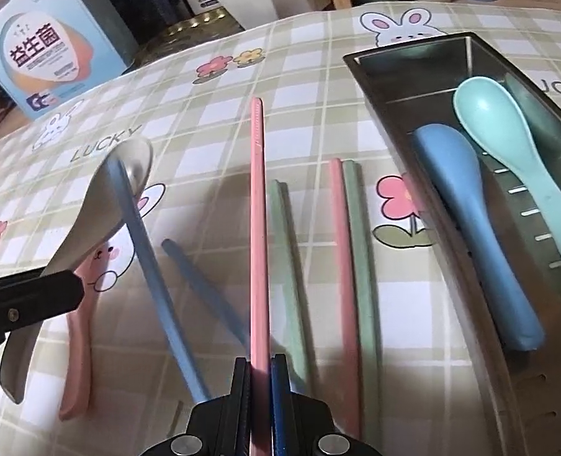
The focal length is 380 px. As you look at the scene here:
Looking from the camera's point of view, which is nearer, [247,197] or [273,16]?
[247,197]

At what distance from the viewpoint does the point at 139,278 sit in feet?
0.718

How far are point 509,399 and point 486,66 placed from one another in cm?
20.6

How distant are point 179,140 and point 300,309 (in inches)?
7.61

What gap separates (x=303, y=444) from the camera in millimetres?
76

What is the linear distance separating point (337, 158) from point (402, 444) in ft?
0.510

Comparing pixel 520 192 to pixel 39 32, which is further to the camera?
pixel 39 32

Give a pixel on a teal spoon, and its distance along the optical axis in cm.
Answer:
[525, 177], 16.1 cm

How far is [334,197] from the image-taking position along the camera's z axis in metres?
0.205

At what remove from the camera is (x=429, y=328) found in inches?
5.86

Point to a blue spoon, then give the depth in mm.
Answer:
[470,214], 166 mm

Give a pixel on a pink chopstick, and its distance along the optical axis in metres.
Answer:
(259, 214), 0.152 metres

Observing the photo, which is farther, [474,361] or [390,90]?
[390,90]

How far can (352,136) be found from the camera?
0.239 m

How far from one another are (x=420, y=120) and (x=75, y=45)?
0.565 metres

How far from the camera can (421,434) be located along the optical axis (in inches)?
4.83

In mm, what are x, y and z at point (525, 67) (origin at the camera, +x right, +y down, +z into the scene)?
(196, -135, 243)

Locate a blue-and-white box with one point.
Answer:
(41, 53)

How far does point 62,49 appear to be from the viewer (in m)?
0.524

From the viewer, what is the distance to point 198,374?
0.538 ft

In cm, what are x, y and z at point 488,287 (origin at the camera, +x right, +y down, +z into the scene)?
(8.9, 2.3, 14.6)
